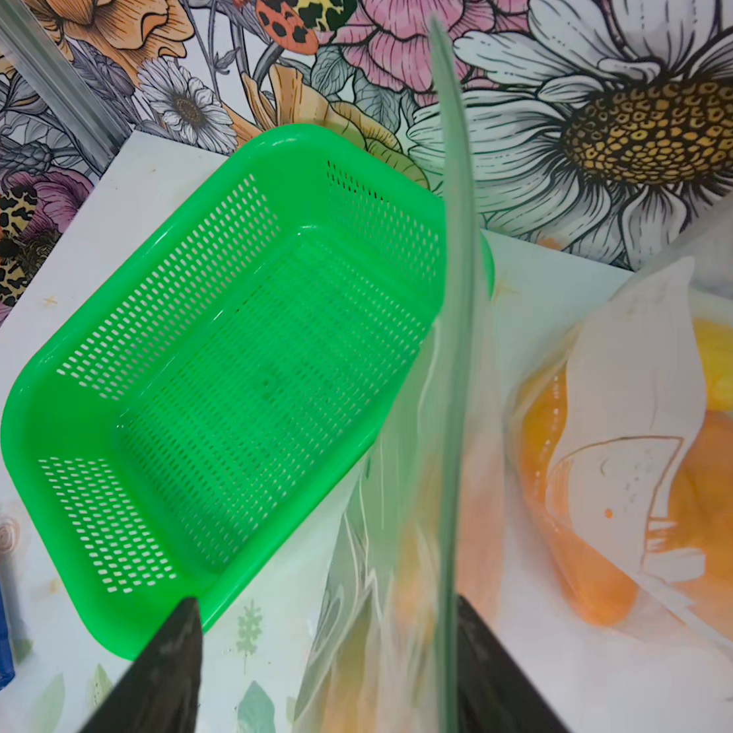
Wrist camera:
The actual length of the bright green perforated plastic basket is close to 36.3 centimeters.
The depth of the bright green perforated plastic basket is 42.7 centimeters.
